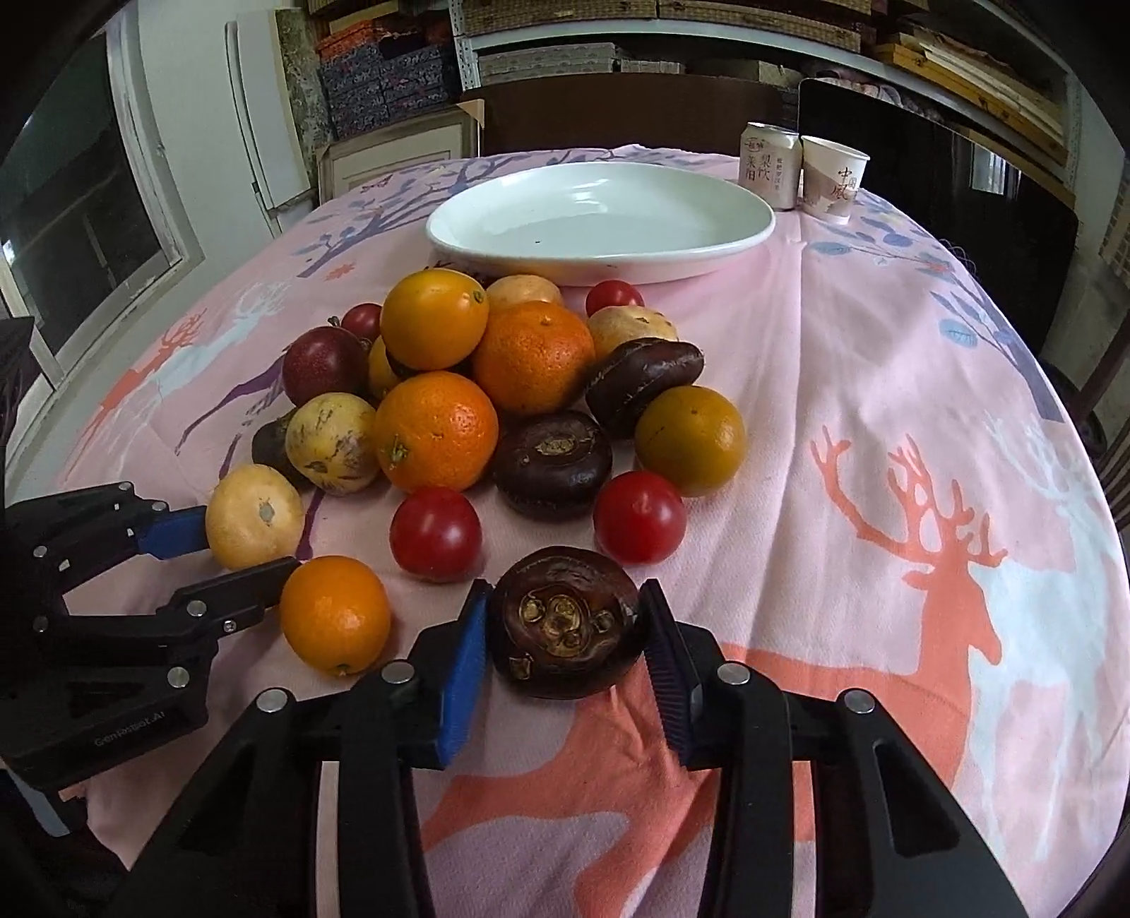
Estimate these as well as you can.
- If you measured from the camera, would the dark purple-brown fruit @ (566, 633) or the wide white plate be closer?
a) the dark purple-brown fruit b) the wide white plate
- a)
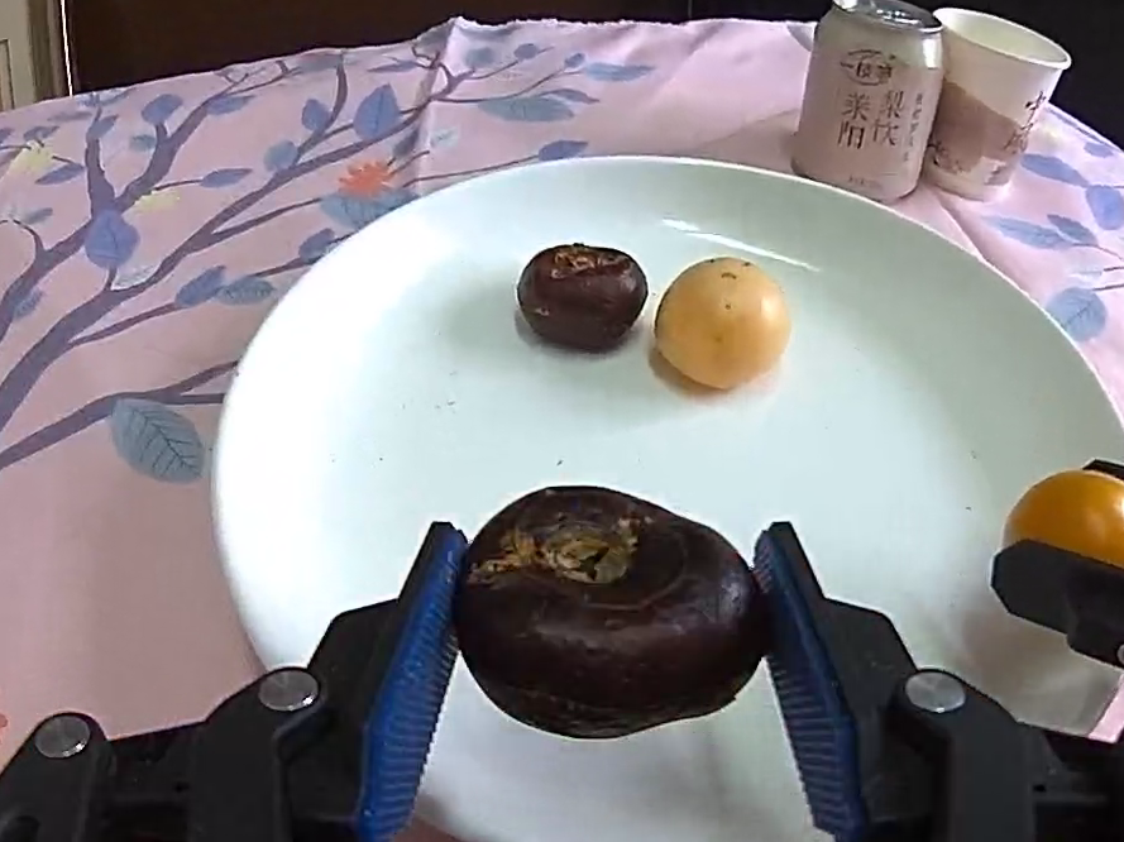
- If you measured from the camera, would the drink can @ (875, 58) or the orange fruit @ (1094, 515) be closer?
a) the orange fruit b) the drink can
- a)
